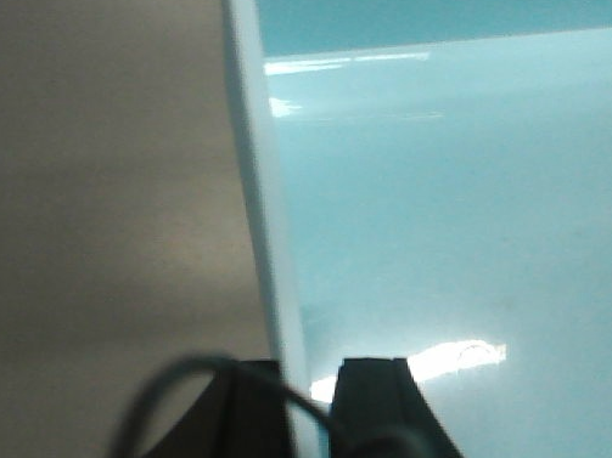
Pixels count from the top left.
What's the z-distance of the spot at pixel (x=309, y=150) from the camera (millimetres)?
~199 mm.
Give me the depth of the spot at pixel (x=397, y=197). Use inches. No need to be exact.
~8 in.
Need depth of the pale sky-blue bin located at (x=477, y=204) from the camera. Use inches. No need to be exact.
~8 in.
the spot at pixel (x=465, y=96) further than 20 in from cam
No.
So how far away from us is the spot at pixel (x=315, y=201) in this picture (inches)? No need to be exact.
~8 in.
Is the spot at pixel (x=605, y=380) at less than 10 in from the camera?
Yes.
